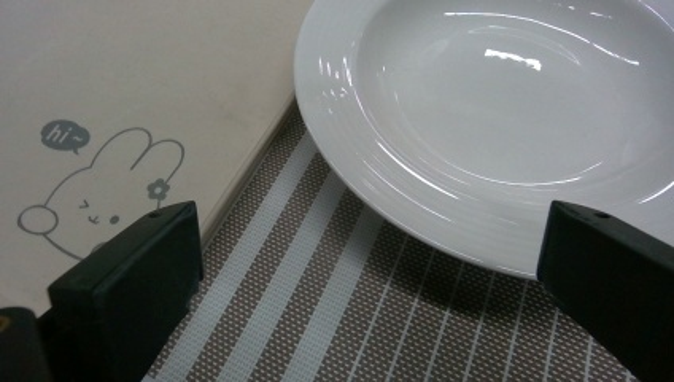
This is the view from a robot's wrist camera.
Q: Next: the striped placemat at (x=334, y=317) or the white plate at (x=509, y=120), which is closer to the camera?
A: striped placemat
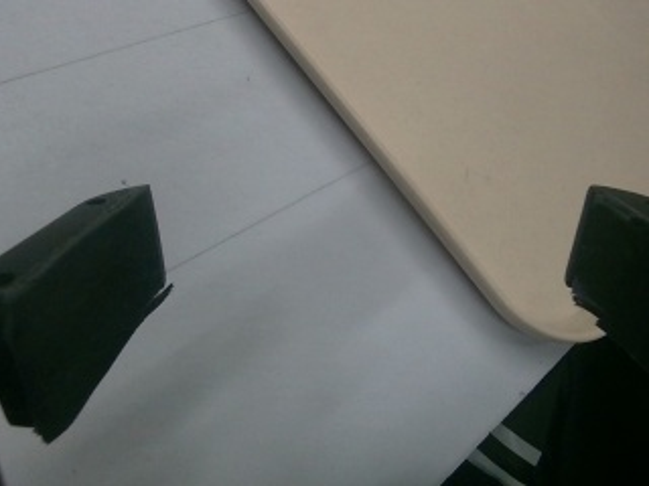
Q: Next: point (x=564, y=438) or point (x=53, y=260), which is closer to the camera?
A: point (x=53, y=260)
